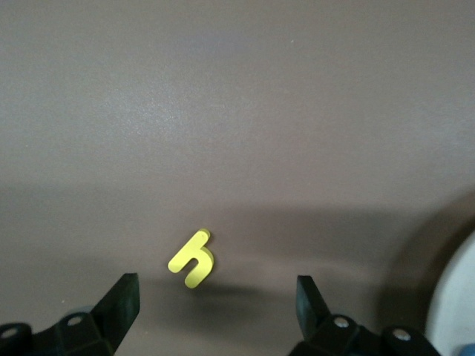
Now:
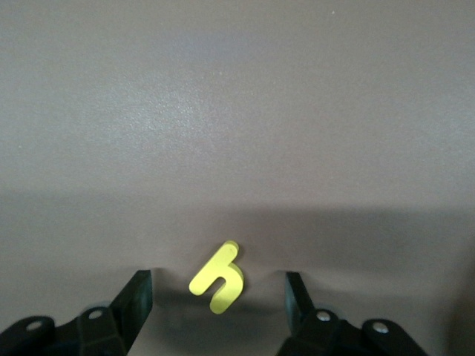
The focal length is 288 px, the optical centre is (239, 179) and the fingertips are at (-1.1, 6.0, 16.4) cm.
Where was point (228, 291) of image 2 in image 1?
[199, 269]
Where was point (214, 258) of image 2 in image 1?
[189, 243]
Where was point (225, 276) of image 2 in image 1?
[198, 258]
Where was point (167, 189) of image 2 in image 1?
[152, 185]
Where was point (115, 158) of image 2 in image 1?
[108, 157]
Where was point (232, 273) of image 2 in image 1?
[204, 255]
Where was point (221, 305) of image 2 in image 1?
[194, 281]
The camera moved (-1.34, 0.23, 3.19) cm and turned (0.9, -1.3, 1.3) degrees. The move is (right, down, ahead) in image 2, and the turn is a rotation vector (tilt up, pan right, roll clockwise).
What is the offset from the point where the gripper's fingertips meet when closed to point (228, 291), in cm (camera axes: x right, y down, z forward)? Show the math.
Same point in image 1: (199, 269)
Lens distortion: small
Without the rotation = (199, 269) rotated by (-0.9, 1.3, -1.3) degrees = (208, 275)
Disparity in x = 208 − 228 = -20 px
Pixels from centre = 208 − 239 = -31 px
Depth = (focal length × move right − pixels from centre × move ahead) ÷ disparity = (288 × (-1.34) − (-31) × 3.19) ÷ (-20) = (-385.92 − (-98.89)) ÷ (-20) = -287.03 ÷ (-20) = 14.4 cm
Right of the camera = (x − centre x) × depth ÷ focal length = (228 − 239) × 14.4 ÷ 288 = -0.6 cm
Down from the camera = (y − centre y) × depth ÷ focal length = (291 − 179) × 14.4 ÷ 288 = 5.6 cm
From the fingertips = (right, down, depth) − fingertips = (-0.6, 5.6, 14.4) − (-1.1, 6.0, 16.4) = (0.5, -0.4, -2.0) cm
Would closing now pinch that exact spot? yes
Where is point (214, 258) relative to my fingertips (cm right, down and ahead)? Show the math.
Same point in image 1: (189, 243)
Lens distortion: small
Without the rotation = (189, 243) rotated by (-0.9, 1.3, -1.3) degrees = (197, 249)
Disparity in x = 197 − 214 = -17 px
Pixels from centre = 197 − 239 = -42 px
Depth = (focal length × move right − pixels from centre × move ahead) ÷ disparity = (288 × (-1.34) − (-42) × 3.19) ÷ (-17) = (-385.92 − (-133.98)) ÷ (-17) = -251.94 ÷ (-17) = 14.8 cm
Right of the camera = (x − centre x) × depth ÷ focal length = (214 − 239) × 14.8 ÷ 288 = -1.3 cm
Down from the camera = (y − centre y) × depth ÷ focal length = (258 − 179) × 14.8 ÷ 288 = 4.1 cm
From the fingertips = (right, down, depth) − fingertips = (-1.3, 4.1, 14.8) − (-1.1, 6.0, 16.4) = (-0.2, -1.9, -1.6) cm
Would closing now pinch that exact spot? no
